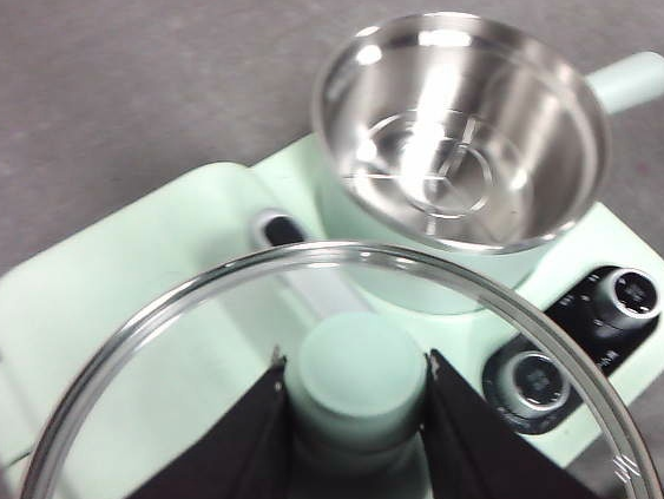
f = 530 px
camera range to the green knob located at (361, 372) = 105 mm
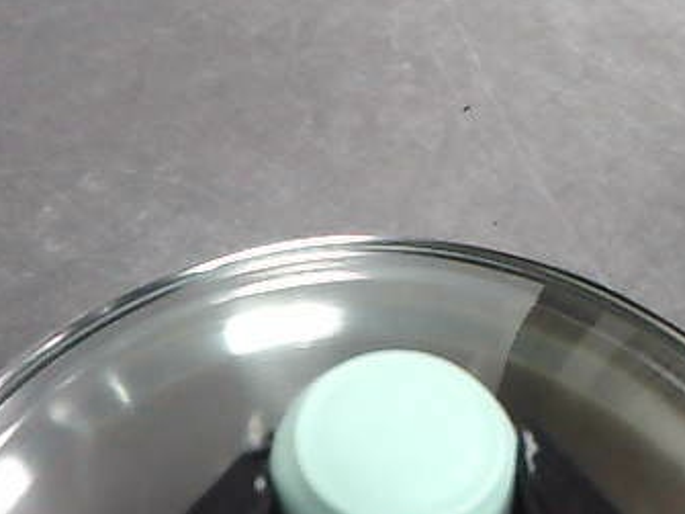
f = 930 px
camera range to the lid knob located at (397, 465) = 105 mm
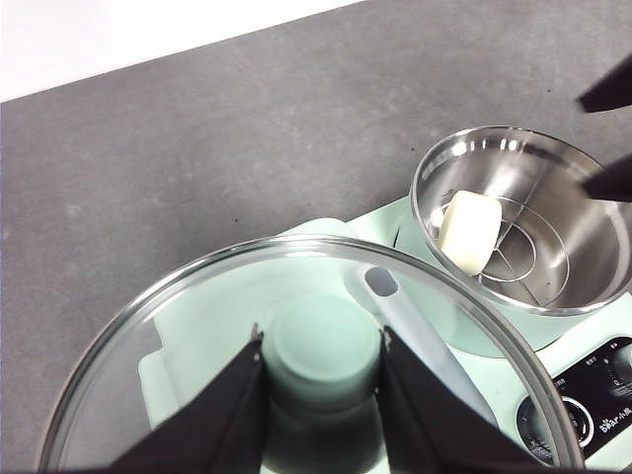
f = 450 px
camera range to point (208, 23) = 600 mm
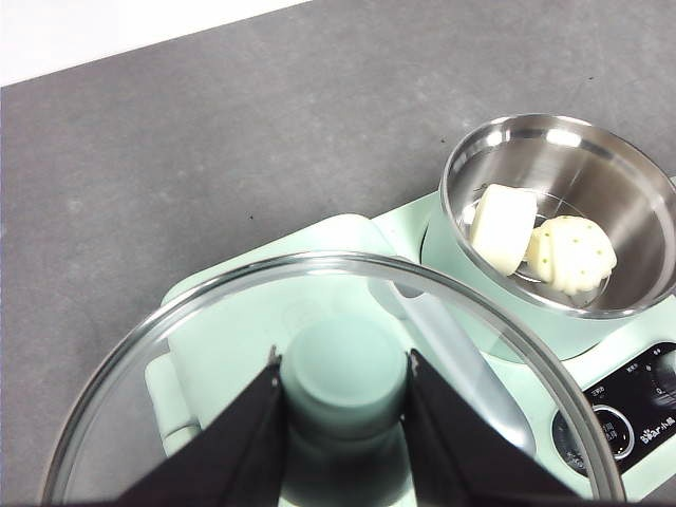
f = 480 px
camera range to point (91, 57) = 559 mm
